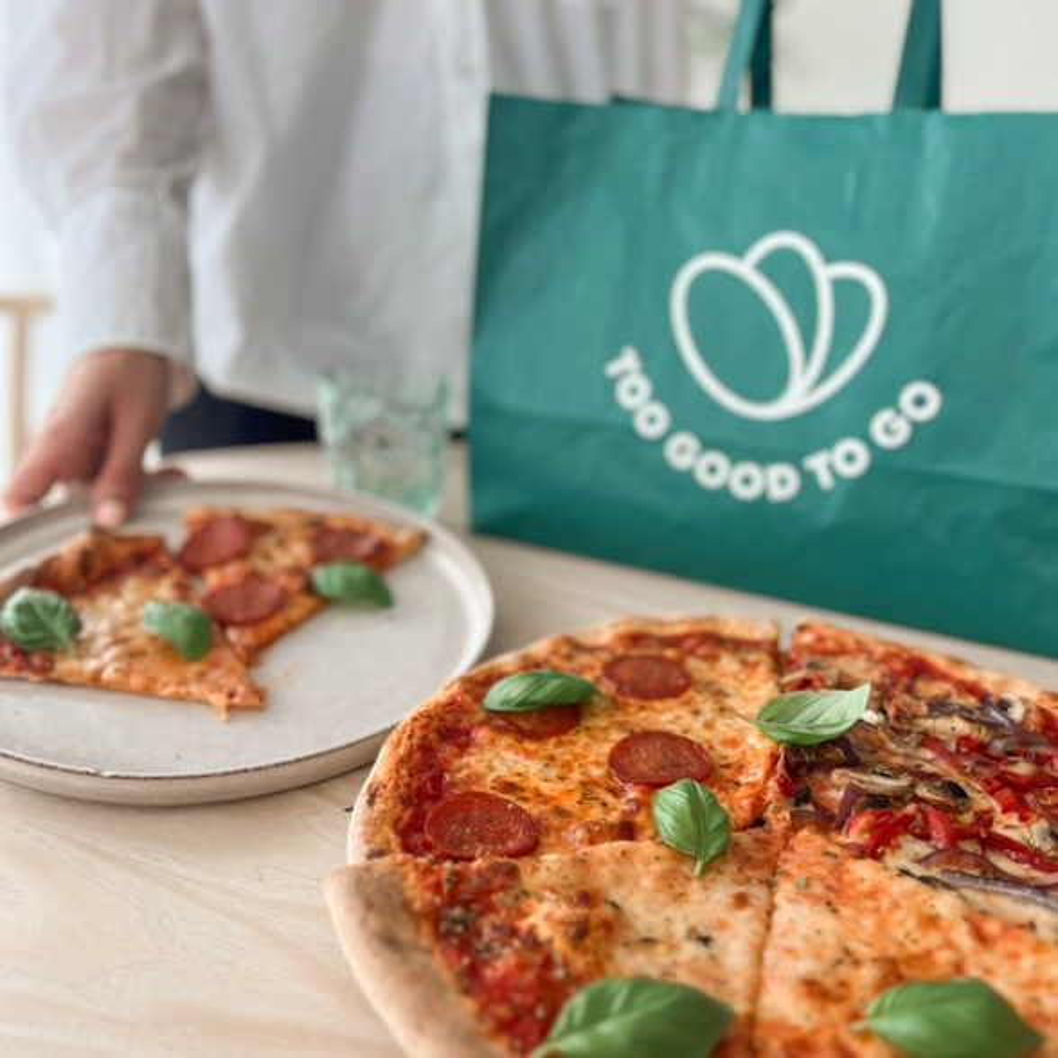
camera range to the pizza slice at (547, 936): 0.666 m.
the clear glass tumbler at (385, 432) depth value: 1.042 m.
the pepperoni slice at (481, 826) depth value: 0.727 m.
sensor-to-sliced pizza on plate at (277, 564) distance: 0.976 m.
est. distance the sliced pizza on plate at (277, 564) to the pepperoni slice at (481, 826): 0.294 m.
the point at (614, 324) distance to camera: 0.969 m.
